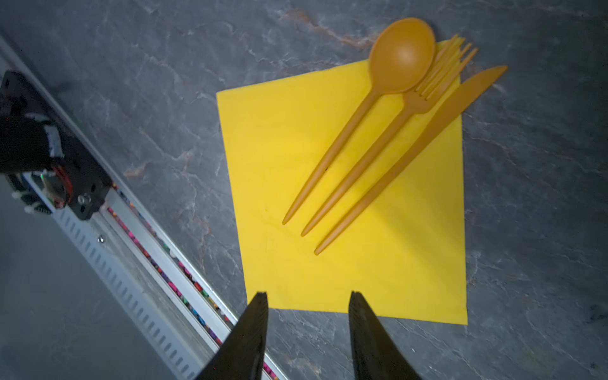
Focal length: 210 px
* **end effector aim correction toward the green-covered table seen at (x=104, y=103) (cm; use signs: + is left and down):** Not in frame.
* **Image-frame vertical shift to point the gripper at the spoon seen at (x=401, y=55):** up
